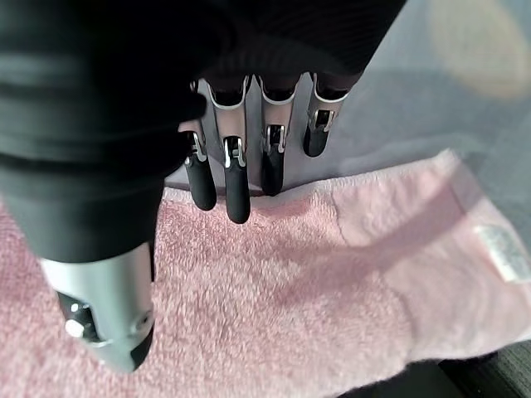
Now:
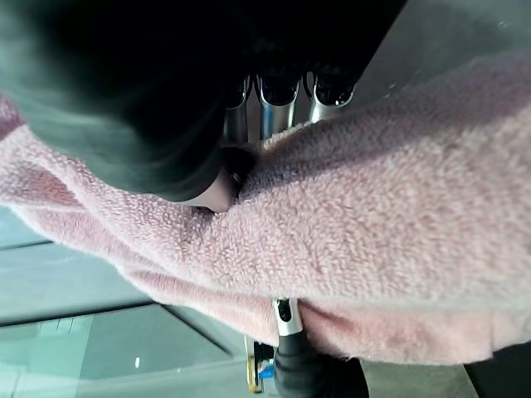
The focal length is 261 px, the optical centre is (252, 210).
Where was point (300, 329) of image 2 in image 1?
out of view
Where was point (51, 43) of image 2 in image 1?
on the gripper
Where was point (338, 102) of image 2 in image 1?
on the gripper
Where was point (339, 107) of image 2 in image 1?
on the gripper
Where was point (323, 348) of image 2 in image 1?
out of view
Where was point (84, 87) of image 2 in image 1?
on the gripper
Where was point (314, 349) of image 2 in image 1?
out of view
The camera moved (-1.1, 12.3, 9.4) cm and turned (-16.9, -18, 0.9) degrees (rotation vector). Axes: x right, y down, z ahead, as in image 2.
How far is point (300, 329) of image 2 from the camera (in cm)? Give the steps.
Same point in image 1: out of view, so can't triangulate
Depth: about 19.1 cm
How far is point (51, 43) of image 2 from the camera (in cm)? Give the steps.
Same point in image 1: it moves with the camera, so can't triangulate
Depth: about 3.7 cm
